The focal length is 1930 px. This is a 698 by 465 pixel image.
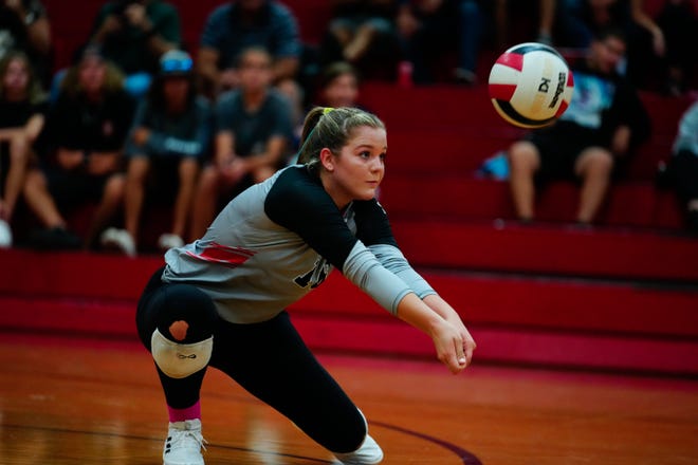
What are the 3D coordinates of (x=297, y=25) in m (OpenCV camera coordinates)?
(-0.47, -1.88, 17.50)

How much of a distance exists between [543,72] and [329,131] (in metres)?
1.04

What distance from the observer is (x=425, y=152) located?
14.3 m

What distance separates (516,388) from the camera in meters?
10.2

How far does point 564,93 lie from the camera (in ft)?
22.1

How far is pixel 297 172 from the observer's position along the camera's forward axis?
6.02 meters

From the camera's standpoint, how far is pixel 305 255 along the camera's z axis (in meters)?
6.10

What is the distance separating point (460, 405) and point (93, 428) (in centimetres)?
239

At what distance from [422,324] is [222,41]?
9.90m

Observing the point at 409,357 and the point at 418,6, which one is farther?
the point at 418,6

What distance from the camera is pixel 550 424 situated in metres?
8.38

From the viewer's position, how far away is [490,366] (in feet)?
37.3

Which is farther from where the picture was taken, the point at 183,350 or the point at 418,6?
the point at 418,6

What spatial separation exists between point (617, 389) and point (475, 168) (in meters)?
4.00

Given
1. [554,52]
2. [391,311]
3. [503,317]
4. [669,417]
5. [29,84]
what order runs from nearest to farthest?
[391,311], [554,52], [669,417], [503,317], [29,84]

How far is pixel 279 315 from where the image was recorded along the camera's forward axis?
22.0 feet

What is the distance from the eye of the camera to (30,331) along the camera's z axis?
40.8 feet

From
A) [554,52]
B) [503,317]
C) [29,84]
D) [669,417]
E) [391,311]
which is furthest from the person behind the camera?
[29,84]

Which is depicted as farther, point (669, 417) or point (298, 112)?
point (298, 112)

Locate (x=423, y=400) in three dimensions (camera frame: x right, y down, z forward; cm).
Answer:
(36, 82, 941)

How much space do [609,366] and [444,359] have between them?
6169mm

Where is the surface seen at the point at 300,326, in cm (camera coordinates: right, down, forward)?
(-29, 57, 1177)

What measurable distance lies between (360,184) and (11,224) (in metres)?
8.42
